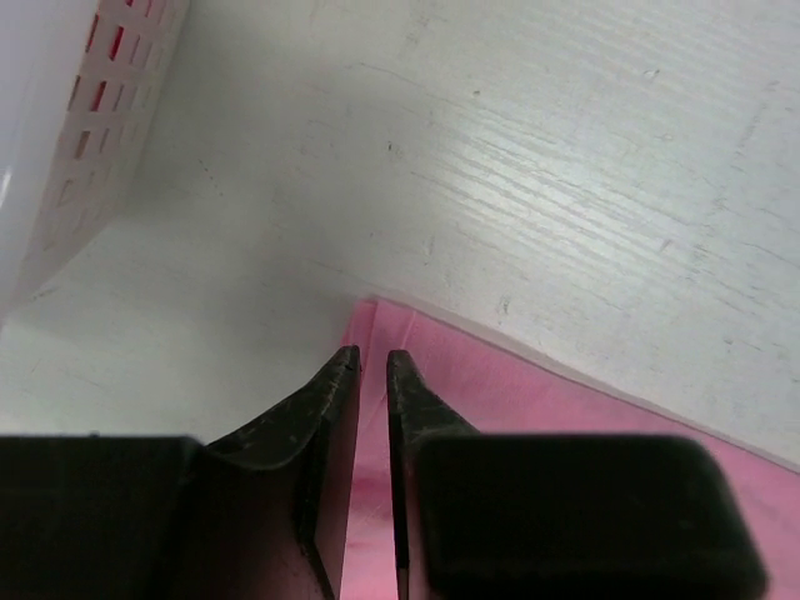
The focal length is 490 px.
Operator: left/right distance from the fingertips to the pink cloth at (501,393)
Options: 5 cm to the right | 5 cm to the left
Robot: 5 cm to the right
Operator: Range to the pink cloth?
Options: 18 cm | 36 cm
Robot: 18 cm
